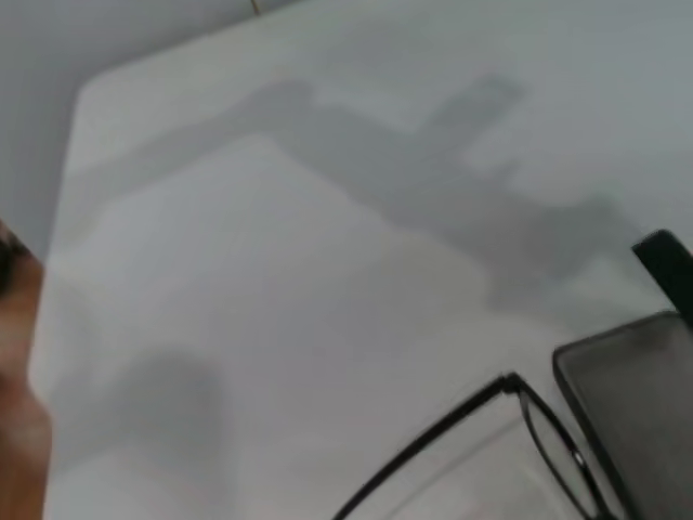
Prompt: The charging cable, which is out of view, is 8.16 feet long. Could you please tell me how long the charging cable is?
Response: 8.16 feet

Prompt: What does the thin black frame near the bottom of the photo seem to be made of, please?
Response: Probably plastic or metal

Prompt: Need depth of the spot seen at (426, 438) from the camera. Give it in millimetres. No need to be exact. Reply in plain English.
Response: 339 mm, roughly.

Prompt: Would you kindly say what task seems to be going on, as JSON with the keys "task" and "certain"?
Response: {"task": "possibly handling or picking up the glasses on the white surface", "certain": false}

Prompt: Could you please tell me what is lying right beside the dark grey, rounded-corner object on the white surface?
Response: A pair of black-framed glasses

